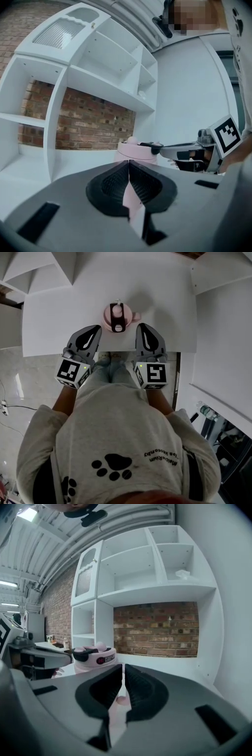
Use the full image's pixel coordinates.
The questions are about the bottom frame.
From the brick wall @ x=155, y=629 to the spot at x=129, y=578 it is 20.2 inches.
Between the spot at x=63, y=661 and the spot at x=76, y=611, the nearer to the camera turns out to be the spot at x=63, y=661.
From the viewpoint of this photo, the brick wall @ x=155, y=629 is 23.6 inches away.
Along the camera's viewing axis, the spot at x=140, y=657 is 22.2 inches out.
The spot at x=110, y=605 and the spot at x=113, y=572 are 12.5 inches apart.
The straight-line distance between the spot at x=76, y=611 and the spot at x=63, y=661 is 22.3 inches.
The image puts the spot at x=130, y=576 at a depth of 22.8 inches.
